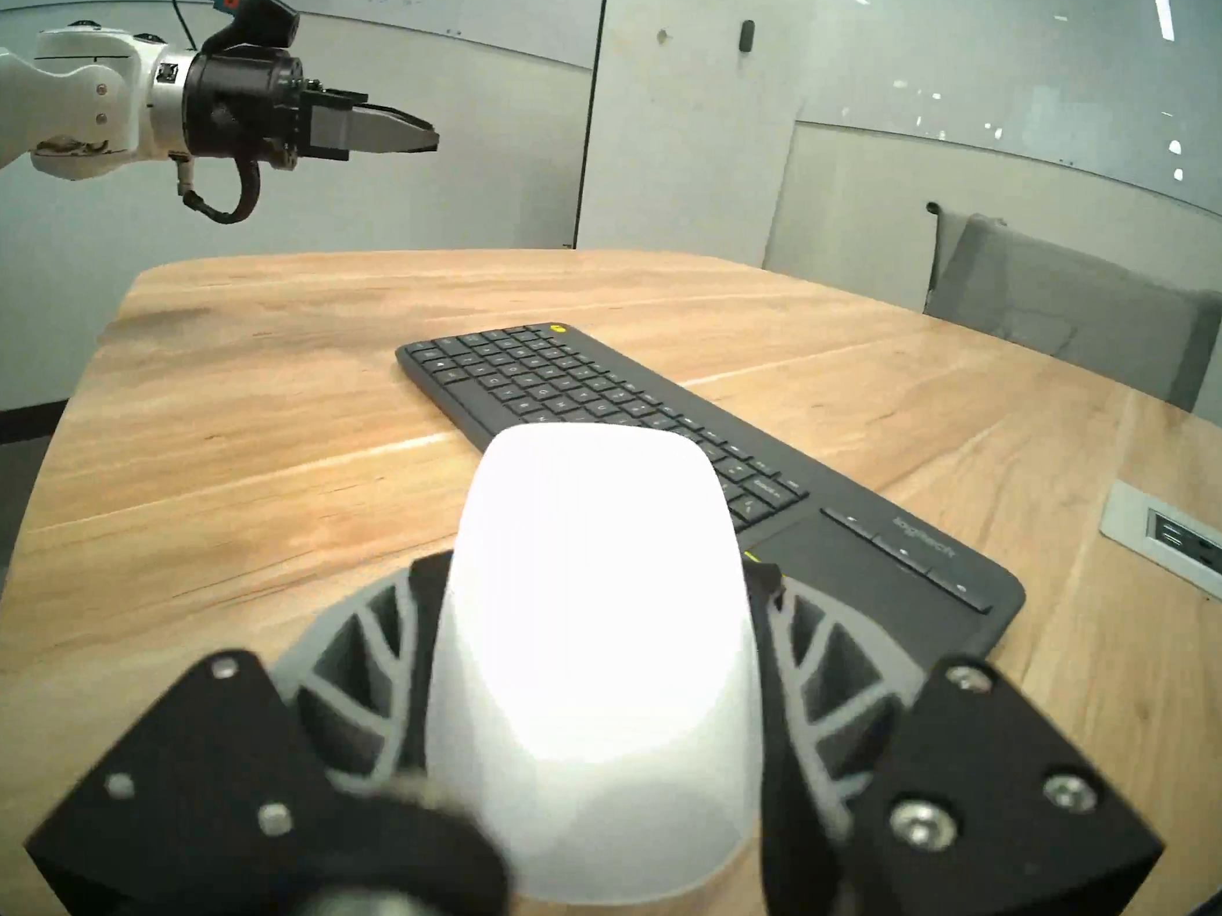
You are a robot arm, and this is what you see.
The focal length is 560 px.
Query: is the white mouse located at (595, 730) over 2 centimetres wide
Return a boolean.
Result: True
Query: Say the depth of the keyboard located at (802, 518). Measure in cm. Roughly is fine. Just the number.
Result: 24
Query: If you measured straight from the keyboard located at (802, 518) to the white mouse located at (595, 730) with a ruler, what would you get (cm)? Roughly is fine. Just the number.
Result: 18
